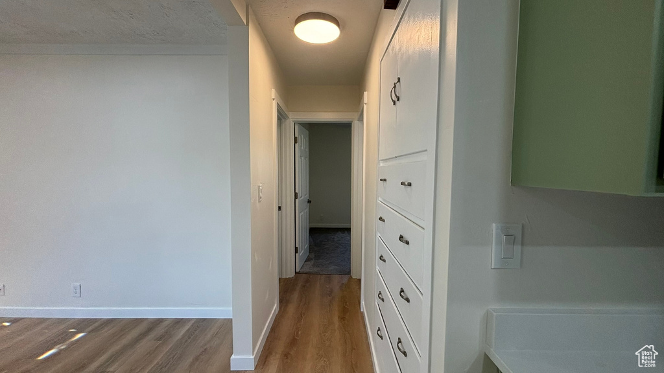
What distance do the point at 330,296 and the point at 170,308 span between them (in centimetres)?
150

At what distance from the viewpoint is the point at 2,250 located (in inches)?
89.0

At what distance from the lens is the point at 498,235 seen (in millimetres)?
659

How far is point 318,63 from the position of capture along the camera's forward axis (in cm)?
249

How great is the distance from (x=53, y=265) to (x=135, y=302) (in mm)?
770

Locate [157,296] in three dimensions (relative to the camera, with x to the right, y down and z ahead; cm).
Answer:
(-156, 99, 232)

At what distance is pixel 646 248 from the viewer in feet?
2.18

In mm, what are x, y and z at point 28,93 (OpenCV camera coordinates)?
(-2527, -774, 2158)

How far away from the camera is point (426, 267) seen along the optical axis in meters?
0.77

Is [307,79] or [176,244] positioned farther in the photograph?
[307,79]

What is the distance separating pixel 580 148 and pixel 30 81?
3.50 metres

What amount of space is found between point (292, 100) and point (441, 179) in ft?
8.95

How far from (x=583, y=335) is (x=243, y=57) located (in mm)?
1886

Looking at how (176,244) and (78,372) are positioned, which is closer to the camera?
(78,372)

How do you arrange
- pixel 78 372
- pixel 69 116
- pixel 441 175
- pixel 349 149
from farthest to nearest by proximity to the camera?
pixel 349 149, pixel 69 116, pixel 78 372, pixel 441 175

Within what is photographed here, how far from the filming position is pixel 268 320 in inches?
84.5

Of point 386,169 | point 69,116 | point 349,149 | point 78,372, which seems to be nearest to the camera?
point 386,169

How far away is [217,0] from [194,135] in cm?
123

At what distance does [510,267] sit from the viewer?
0.67 metres

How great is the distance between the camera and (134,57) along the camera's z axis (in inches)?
86.0

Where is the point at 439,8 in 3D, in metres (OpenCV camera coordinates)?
(0.29, -0.48, 0.70)

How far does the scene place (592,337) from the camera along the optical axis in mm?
650

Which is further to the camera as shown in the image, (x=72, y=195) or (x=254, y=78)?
(x=72, y=195)
